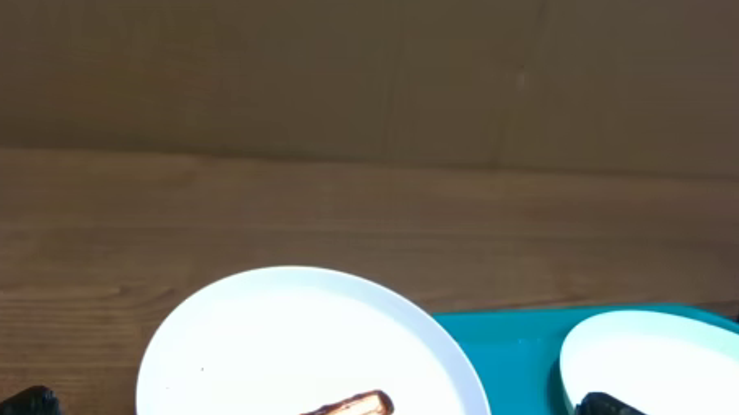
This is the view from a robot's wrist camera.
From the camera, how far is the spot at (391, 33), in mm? The depth is 569 mm.
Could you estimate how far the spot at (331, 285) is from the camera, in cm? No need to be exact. I'd say 34 cm.
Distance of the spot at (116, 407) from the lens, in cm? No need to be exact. The camera is 27 cm from the spot at (116, 407).
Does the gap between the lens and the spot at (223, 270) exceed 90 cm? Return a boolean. false
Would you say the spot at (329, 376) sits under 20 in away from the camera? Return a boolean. true
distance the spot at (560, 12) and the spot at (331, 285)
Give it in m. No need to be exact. Somewhere around 0.42 m.
